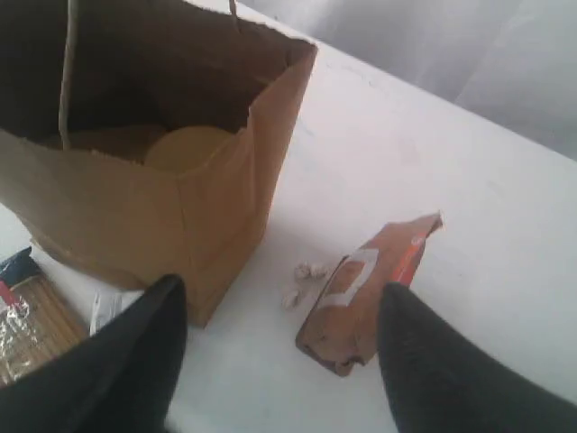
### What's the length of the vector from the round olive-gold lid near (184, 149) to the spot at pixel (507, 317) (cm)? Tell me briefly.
My estimate is 39.2 cm.

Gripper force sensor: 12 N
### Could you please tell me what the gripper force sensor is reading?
The gripper force sensor is reading 12 N.

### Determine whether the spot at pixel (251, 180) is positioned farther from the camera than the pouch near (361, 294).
No.

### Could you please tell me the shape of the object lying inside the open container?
The object inside looks round.

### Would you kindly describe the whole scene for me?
A brown paper bag with thin handles stands open on a pale surface, with a round item inside it. A crumpled wrapper or pouch lies to its right near a few small whitish bits, and another packet is partly visible at the lower left. Two dark, blurry gripper fingers show at the bottom of the view.

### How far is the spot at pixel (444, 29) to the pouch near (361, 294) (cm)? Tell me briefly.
Estimated: 48.3 cm.

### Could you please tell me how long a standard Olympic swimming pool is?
A standard Olympic swimming pool is 50 metres long.

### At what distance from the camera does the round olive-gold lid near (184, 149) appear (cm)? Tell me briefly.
37.2 cm.

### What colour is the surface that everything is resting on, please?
The surface is white or very pale grey.

